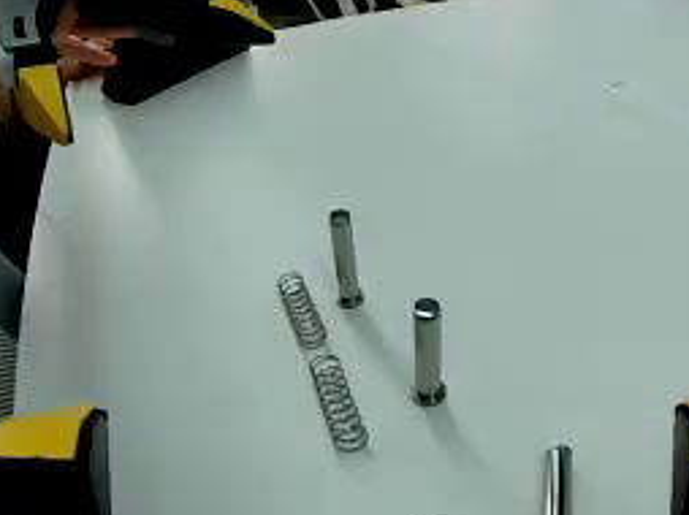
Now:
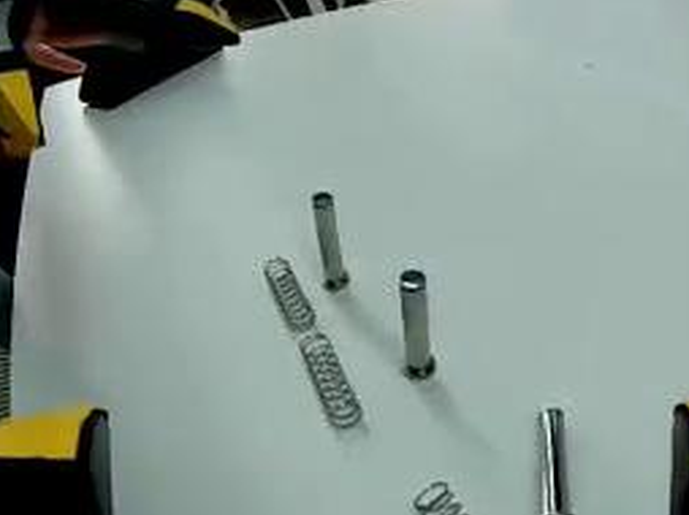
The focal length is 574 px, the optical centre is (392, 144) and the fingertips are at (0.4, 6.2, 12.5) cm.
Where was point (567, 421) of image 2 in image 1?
[574, 460]
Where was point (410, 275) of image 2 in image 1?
[425, 303]
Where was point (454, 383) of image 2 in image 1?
[462, 411]
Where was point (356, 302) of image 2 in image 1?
[369, 320]
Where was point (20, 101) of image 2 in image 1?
[47, 95]
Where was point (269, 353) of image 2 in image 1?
[279, 368]
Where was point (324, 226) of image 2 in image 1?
[340, 242]
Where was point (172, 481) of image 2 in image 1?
[175, 482]
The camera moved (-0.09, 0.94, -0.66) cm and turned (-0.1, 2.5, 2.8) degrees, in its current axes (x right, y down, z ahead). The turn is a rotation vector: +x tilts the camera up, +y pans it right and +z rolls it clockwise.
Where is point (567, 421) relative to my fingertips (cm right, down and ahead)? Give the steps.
Match in image 1: (574, 460)
Lens distortion: too large to triangulate
Depth by eye ≈ 22.4 cm
Right of the camera ≈ 7.7 cm
Down from the camera ≈ 12.3 cm
From the fingertips = (right, down, depth) - fingertips = (7.7, 12.3, 22.4) - (0.4, 6.2, 12.5) = (7.3, 6.1, 9.9) cm
Would the fingertips close on that exact spot? no
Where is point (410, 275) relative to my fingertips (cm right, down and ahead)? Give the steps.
Match in image 1: (425, 303)
Lens distortion: too large to triangulate
Depth by eye ≈ 23.9 cm
Right of the camera ≈ 0.8 cm
Down from the camera ≈ 5.6 cm
From the fingertips = (right, down, depth) - fingertips = (0.8, 5.6, 23.9) - (0.4, 6.2, 12.5) = (0.4, -0.6, 11.4) cm
Would the fingertips close on that exact spot? no
